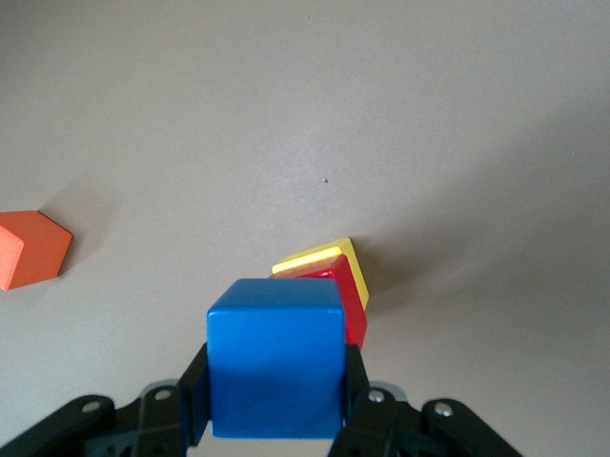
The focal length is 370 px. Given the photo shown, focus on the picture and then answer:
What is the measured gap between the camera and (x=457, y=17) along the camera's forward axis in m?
0.248

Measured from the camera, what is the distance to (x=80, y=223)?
34.4 centimetres

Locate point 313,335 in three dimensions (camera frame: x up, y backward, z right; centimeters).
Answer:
(-3.7, -12.8, 0.2)

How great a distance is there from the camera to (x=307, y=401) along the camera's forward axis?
0.129 meters

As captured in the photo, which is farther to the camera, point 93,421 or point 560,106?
point 560,106

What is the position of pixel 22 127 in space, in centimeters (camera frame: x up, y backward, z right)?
(9.8, -34.9, -27.2)

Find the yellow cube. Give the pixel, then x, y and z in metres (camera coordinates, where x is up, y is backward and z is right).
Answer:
(335,256), at (-0.017, -0.232, 0.017)

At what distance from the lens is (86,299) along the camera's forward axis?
353 millimetres

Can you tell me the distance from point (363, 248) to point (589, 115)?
0.172 m

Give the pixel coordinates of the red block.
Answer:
[355, 306]

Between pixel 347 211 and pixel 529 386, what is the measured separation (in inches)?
7.18

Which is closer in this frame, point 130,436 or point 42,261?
point 130,436

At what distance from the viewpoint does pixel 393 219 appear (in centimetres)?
27.4

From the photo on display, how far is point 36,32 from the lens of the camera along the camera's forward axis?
33.3cm

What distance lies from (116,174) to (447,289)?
0.295 meters

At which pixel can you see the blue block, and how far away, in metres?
(276, 358), 0.128 metres

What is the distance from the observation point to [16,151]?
1.160 feet

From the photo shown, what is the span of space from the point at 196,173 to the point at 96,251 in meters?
0.129

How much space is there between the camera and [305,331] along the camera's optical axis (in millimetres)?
128

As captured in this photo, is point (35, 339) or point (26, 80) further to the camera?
point (35, 339)
